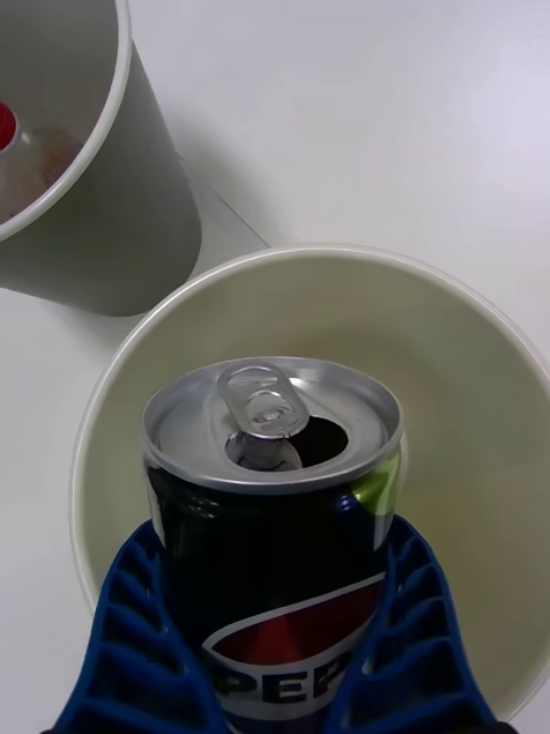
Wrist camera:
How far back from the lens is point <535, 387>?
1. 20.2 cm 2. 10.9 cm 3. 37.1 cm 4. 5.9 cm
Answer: 1
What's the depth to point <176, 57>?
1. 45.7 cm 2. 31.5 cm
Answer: 1
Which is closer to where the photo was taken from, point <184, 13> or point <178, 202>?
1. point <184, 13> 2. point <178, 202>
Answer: 2
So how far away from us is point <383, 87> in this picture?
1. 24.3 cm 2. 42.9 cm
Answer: 2
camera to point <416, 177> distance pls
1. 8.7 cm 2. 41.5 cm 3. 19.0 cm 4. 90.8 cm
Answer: 2
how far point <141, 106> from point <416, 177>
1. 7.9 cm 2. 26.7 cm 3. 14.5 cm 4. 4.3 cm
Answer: 2
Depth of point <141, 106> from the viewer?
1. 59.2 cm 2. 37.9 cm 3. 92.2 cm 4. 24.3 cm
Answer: 4
